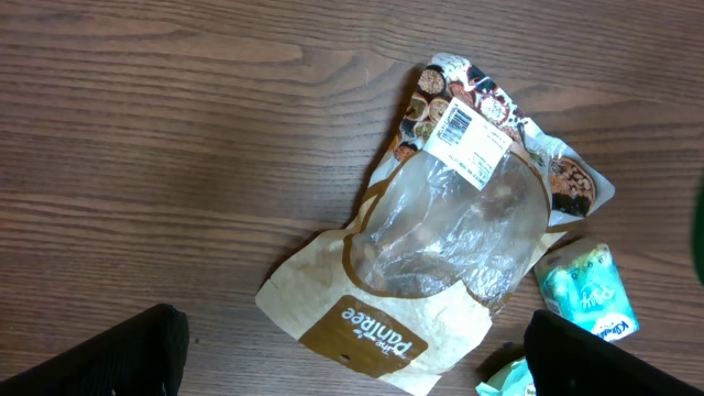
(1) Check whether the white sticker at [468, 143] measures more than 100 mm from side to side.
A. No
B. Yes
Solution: A
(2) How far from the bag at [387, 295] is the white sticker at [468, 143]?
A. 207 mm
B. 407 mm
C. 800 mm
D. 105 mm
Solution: D
